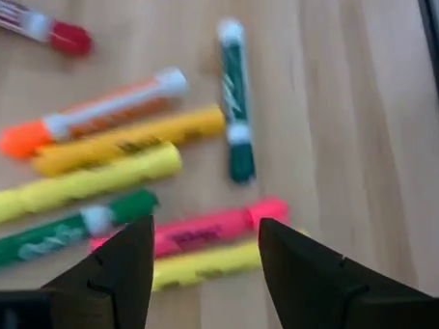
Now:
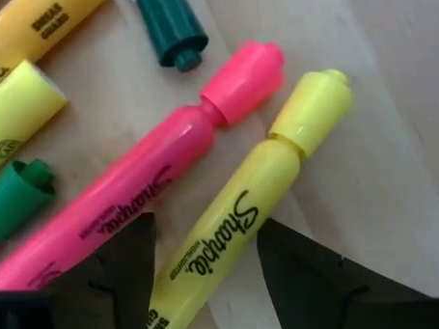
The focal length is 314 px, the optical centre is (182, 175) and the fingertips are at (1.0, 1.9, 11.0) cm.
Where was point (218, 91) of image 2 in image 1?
[255, 210]
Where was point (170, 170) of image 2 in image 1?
[220, 231]
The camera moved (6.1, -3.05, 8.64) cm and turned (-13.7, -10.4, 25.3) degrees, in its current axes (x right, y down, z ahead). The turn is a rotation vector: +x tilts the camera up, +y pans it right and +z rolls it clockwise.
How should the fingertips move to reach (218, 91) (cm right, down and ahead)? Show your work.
In image 1: (255, 210)
Lens distortion: small
Without the rotation = (255, 210) rotated by (13.7, 10.4, -25.3) degrees = (310, 86)
Disparity in x = 310 - 218 = 92 px
Pixels from centre = 310 - 182 = 128 px
Depth = (focal length * move right - pixels from centre * move ahead) / disparity = (314 * 6.1 - 128 * 8.64) / 92 = (1915.4 - 1105.92) / 92 = 809.48 / 92 = 8.8 cm
Right of the camera = (x - centre x) * depth / focal length = (218 - 182) * 8.8 / 314 = 1.0 cm
Down from the camera = (y - centre y) * depth / focal length = (91 - 175) * 8.8 / 314 = -2.4 cm
Offset = (right, down, depth) - fingertips = (1.0, -2.4, 8.8) - (1.0, 1.9, 11.0) = (0.0, -4.3, -2.2) cm
If I closed now, would that point be between the fingertips? no
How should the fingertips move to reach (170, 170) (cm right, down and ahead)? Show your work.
In image 1: (220, 231)
Lens distortion: small
Without the rotation = (220, 231) rotated by (13.7, 10.4, -25.3) degrees = (282, 123)
Disparity in x = 282 - 170 = 112 px
Pixels from centre = 282 - 182 = 100 px
Depth = (focal length * move right - pixels from centre * move ahead) / disparity = (314 * 6.1 - 100 * 8.64) / 112 = (1915.4 - 864) / 112 = 1051.4 / 112 = 9.4 cm
Right of the camera = (x - centre x) * depth / focal length = (170 - 182) * 9.4 / 314 = -0.4 cm
Down from the camera = (y - centre y) * depth / focal length = (170 - 175) * 9.4 / 314 = -0.1 cm
Offset = (right, down, depth) - fingertips = (-0.4, -0.1, 9.4) - (1.0, 1.9, 11.0) = (-1.4, -2.0, -1.6) cm
If I closed now, would that point be between the fingertips? no
